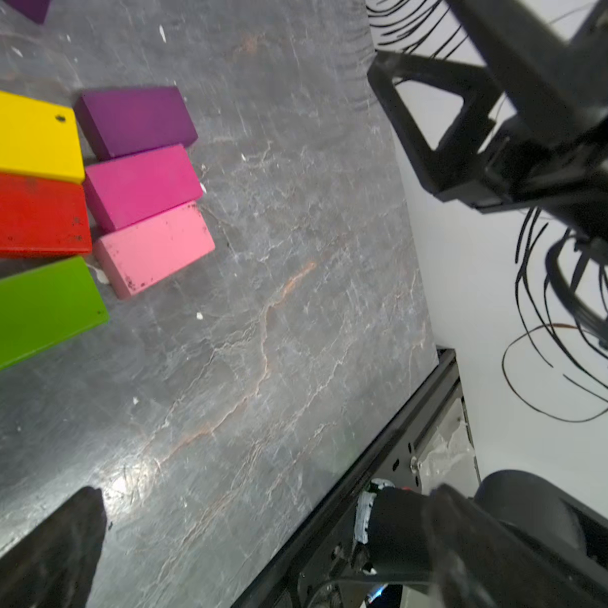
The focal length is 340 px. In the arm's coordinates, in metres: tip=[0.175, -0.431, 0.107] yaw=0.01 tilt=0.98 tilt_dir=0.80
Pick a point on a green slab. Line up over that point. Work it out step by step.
Green slab: at (6, 321)
Spot straight below the gripper: (113, 446)
Error right in the image ≈ -0.048 m
Error up in the image ≈ 0.050 m
Image right, in the arm's axes = (cos(yaw), sin(yaw)) = (cos(0.01), sin(0.01)) = (1.000, 0.010)
Image up, in the arm's axes = (-sin(yaw), cos(yaw)) = (-0.010, 1.000)
Move = error right × image right + error up × image up = -0.048 × (1.000, 0.010) + 0.050 × (-0.010, 1.000) = (-0.049, 0.050) m
New position = tip + move = (0.175, -0.431) + (-0.049, 0.050) = (0.126, -0.381) m
Distance to move = √((-0.049)² + 0.050²) = 0.070 m
Lined up before the move (within 0.02 m)? 0.070 ≥ 0.02, so no
